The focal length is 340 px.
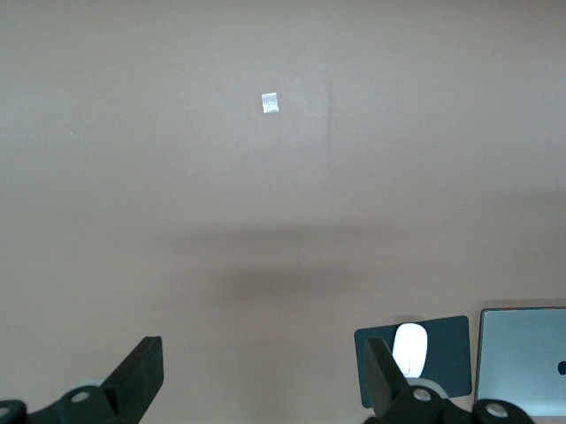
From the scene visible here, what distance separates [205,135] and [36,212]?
32.2cm

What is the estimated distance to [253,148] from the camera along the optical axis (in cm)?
56.1

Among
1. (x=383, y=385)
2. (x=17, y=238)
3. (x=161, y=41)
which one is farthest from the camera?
(x=17, y=238)

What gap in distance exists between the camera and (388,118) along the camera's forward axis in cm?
55.1

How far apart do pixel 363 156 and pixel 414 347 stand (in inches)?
13.76

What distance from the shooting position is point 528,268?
0.59m

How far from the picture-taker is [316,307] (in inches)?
24.01

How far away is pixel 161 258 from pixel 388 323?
1.377ft

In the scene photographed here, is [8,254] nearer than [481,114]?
No

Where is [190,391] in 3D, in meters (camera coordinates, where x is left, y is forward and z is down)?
(0.179, 0.641, 0.332)

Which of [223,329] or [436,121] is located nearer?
[436,121]

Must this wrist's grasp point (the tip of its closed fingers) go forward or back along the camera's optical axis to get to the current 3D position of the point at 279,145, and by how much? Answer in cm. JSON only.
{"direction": "forward", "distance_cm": 39.6}

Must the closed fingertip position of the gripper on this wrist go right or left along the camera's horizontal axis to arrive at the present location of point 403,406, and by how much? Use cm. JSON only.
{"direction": "right", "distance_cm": 4.5}

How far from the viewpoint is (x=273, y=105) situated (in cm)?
54.9

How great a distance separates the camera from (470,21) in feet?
1.72

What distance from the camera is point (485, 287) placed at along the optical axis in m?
0.60

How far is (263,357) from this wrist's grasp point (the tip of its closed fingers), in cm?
50.5

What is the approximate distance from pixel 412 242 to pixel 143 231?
462 mm

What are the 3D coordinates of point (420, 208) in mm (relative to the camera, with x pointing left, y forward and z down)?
(-227, 577, -13)

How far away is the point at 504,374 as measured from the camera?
627 millimetres

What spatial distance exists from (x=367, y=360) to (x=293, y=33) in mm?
517

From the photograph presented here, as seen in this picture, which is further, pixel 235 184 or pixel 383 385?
pixel 235 184

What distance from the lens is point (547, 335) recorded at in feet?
2.01

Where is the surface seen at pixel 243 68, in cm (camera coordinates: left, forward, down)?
(6.6, 53.8, -23.3)

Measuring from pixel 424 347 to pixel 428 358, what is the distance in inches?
1.47

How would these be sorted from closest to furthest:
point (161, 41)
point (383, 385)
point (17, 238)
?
point (383, 385), point (161, 41), point (17, 238)

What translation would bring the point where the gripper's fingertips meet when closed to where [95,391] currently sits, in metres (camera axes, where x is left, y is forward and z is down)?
(0.049, -0.058, -0.007)
